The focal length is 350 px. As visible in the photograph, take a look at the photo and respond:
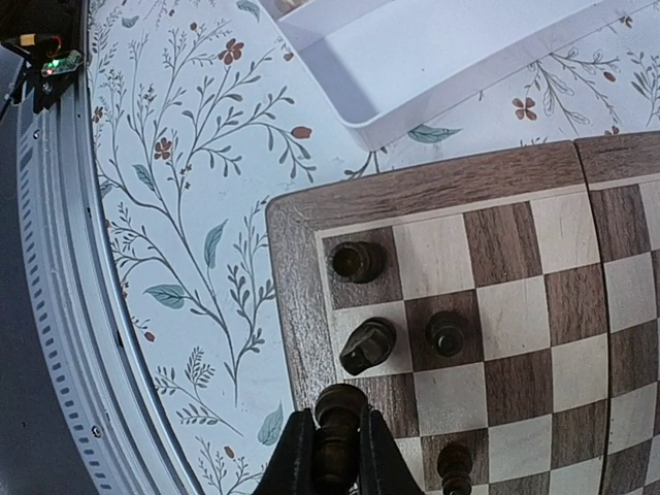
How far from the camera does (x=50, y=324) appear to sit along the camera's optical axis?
0.743ft

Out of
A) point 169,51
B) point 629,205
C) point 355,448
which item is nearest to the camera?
point 355,448

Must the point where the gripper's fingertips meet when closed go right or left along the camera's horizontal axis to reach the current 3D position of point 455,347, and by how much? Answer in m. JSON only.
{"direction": "right", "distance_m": 0.039}

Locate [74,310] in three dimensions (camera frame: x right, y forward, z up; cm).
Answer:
(-19.8, 21.8, -5.1)

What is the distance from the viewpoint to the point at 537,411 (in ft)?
0.395

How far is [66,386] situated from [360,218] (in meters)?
0.276

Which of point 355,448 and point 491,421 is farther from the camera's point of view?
point 491,421

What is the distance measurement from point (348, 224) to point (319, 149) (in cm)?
5.4

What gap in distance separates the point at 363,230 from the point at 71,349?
0.809 feet

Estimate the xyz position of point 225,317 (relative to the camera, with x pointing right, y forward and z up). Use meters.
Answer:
(-0.059, 0.185, -0.040)

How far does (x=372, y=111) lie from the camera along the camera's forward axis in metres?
0.170

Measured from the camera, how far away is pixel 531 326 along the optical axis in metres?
0.125

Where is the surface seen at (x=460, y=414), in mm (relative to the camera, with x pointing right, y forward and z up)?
(54, 129, -71)

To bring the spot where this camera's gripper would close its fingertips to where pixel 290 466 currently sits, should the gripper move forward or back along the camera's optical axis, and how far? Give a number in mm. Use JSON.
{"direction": "back", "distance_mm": 31}

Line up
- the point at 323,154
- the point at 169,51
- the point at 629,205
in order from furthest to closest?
the point at 169,51, the point at 323,154, the point at 629,205

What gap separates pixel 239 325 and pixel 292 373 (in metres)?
0.049

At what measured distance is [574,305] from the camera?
0.120 metres

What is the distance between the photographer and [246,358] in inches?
7.12

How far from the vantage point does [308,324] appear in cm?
14.8

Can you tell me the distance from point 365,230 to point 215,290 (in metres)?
0.095

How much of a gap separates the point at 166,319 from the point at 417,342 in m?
0.148

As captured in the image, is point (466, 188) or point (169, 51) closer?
point (466, 188)

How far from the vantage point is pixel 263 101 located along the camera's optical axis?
0.617 ft

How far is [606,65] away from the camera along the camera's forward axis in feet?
0.460

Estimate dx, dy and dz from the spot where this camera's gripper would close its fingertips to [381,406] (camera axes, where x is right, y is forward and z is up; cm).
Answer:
(2.0, 4.5, -1.6)

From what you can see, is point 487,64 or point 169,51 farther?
point 169,51

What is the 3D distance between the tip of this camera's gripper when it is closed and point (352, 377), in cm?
4.9
